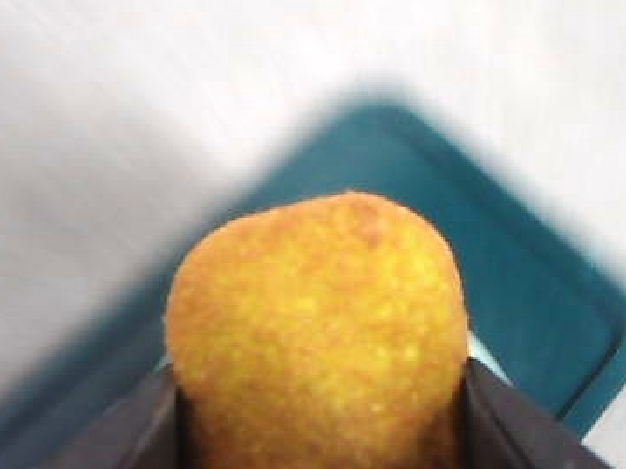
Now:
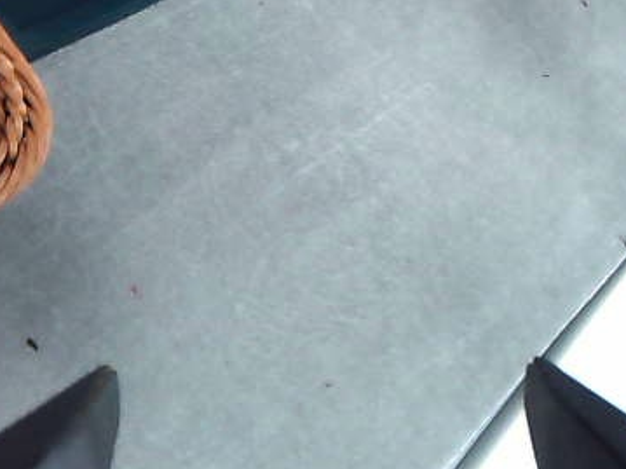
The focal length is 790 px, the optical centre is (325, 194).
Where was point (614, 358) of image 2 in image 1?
out of view
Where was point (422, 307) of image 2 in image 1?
out of view
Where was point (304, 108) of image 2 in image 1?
out of view
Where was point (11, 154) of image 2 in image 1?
out of view
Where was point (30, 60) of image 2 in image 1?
out of view
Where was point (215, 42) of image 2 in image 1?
out of view
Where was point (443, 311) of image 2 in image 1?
out of view
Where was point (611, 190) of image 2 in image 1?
out of view
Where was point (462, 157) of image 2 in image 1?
out of view
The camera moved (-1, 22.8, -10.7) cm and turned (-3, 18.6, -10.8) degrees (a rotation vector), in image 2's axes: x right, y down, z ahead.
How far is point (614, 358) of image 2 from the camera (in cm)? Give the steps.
In image 1: out of view, so can't triangulate
Depth ≈ 41.6 cm
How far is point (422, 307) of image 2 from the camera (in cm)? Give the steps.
In image 1: out of view, so can't triangulate
Depth ≈ 37.7 cm
